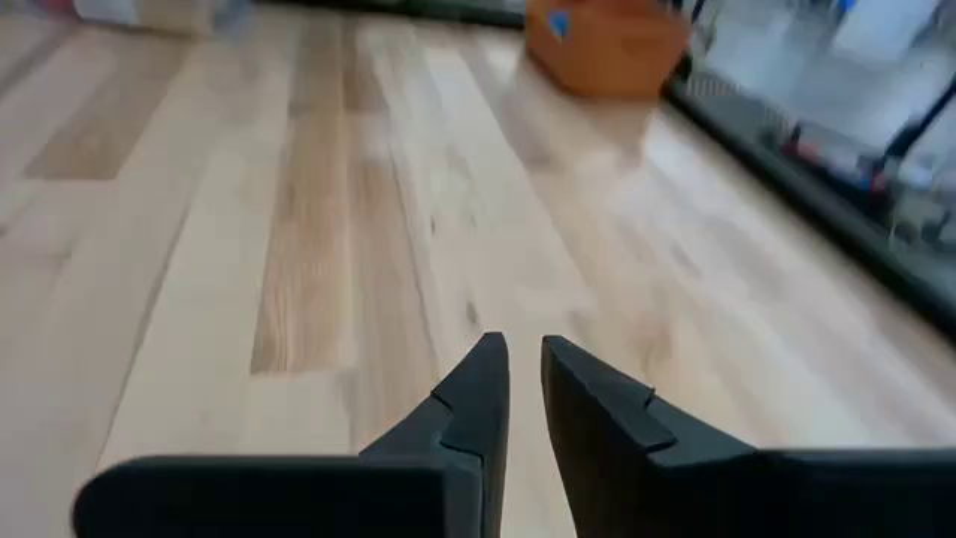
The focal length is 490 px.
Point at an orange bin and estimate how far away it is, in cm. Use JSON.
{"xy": [608, 44], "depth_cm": 47.7}
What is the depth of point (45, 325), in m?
0.202
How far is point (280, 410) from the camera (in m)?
0.193
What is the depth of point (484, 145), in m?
0.399
